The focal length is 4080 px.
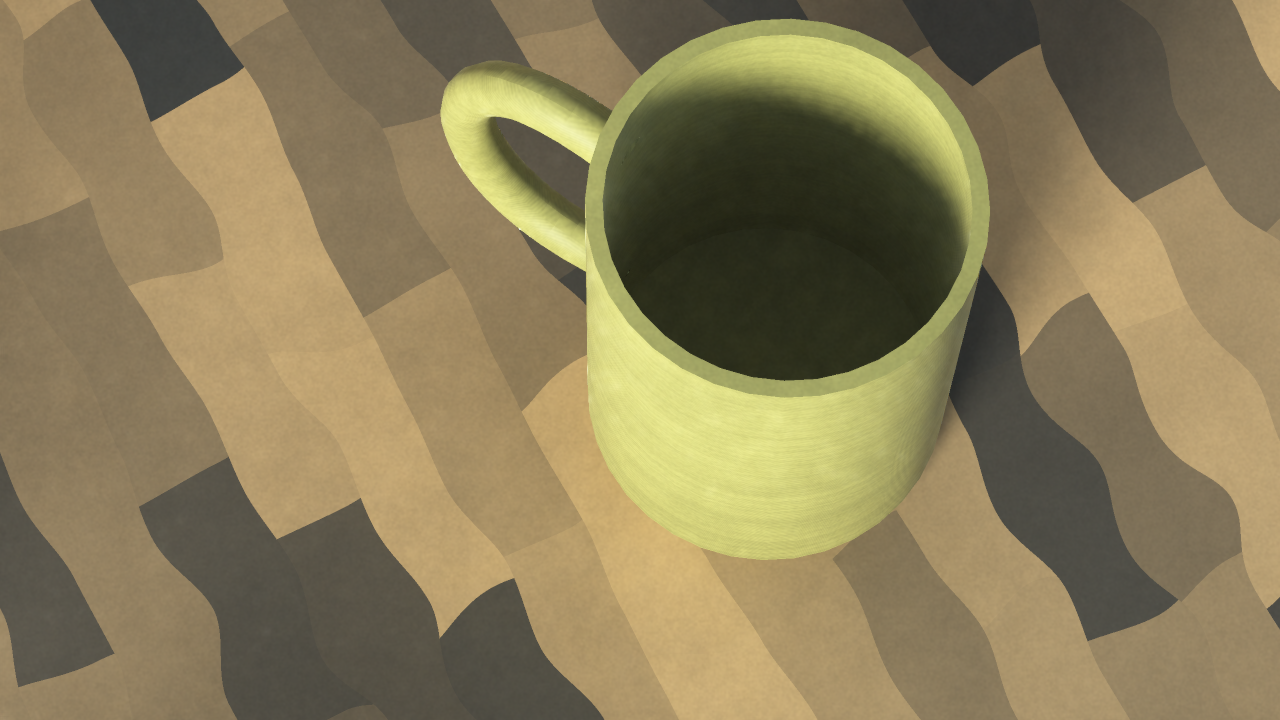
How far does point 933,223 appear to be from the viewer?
0.740 m

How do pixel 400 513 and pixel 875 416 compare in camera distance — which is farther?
pixel 400 513

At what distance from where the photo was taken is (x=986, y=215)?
0.694m

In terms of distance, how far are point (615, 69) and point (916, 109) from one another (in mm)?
114

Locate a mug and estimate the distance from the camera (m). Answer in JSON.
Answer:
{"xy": [756, 268], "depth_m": 0.792}

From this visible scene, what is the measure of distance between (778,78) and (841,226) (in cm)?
6.7

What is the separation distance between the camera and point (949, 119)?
2.296 feet

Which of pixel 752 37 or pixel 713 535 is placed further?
pixel 713 535

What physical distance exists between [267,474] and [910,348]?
6.03 inches

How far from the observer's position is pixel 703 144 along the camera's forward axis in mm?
745

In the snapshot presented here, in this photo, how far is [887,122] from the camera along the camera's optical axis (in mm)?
725

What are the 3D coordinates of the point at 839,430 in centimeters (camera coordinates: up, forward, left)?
(-1.2, 70.5, -3.5)

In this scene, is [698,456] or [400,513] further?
[400,513]

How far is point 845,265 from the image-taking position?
79.3 cm

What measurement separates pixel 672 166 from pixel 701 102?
2.4cm

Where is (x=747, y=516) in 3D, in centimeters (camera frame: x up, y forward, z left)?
(-2.9, 75.1, -2.0)

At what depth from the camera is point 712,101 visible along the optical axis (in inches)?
28.61

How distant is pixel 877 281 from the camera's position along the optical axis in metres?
0.792
